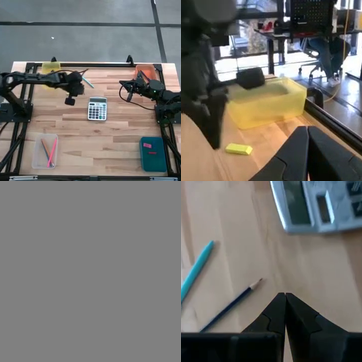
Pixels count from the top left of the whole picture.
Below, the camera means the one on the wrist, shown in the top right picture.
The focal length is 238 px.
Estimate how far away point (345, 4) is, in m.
4.228
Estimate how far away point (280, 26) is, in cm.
243.5
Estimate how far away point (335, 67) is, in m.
3.260
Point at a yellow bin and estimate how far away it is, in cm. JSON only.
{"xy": [264, 102], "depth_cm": 53.2}
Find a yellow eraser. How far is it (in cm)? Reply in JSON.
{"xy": [238, 149], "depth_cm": 45.6}
